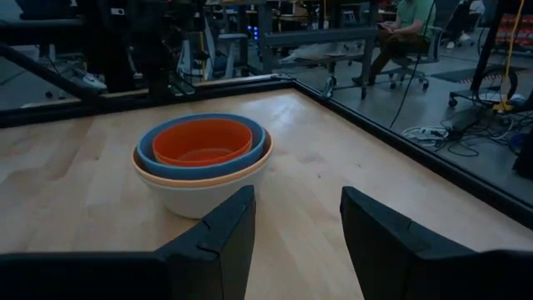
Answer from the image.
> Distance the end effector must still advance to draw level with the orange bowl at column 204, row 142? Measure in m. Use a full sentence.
The remaining forward travel before the fingers are even with the orange bowl at column 204, row 142 is 0.264 m.
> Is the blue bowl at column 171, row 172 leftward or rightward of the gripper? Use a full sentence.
Horizontally, the blue bowl at column 171, row 172 is offset from the gripper to the left.
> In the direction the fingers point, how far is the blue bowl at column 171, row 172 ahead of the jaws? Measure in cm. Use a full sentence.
Moving straight along its axis, the tool tip reaches the level of the blue bowl at column 171, row 172 after 15.0 cm.
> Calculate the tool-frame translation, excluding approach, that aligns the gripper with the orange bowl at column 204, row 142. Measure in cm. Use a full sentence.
To line the gripper up with the orange bowl at column 204, row 142 in its own frame, it should move 10.1 cm left and 6.6 cm down.
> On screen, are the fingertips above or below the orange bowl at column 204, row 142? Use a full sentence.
The fingertips appear below the orange bowl at column 204, row 142 in the image.
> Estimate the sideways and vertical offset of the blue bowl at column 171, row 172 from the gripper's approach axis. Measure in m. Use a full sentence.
The in-plane displacement from the gripper axis to the blue bowl at column 171, row 172 amounts to 0.109 m left and 0.059 m down.
